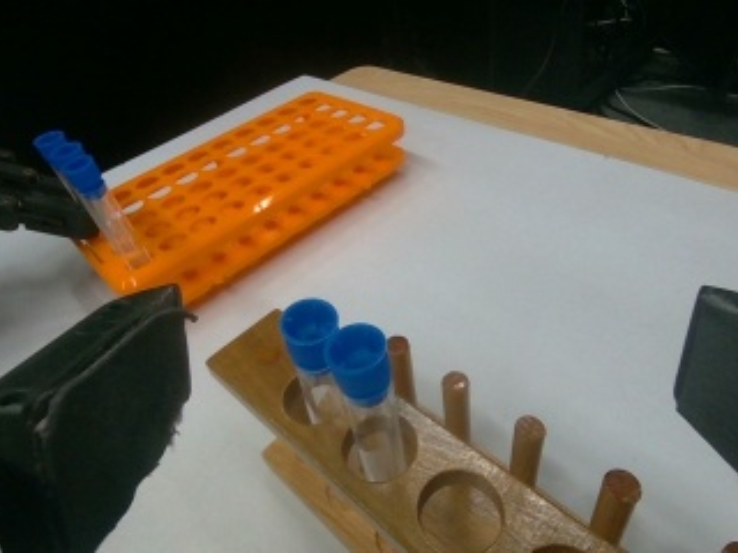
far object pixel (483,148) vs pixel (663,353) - pixel (483,148)
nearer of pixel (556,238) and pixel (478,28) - pixel (556,238)
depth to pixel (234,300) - 340 millimetres
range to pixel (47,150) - 279 millimetres
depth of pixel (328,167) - 359 millimetres
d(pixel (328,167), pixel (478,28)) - 1344 millimetres
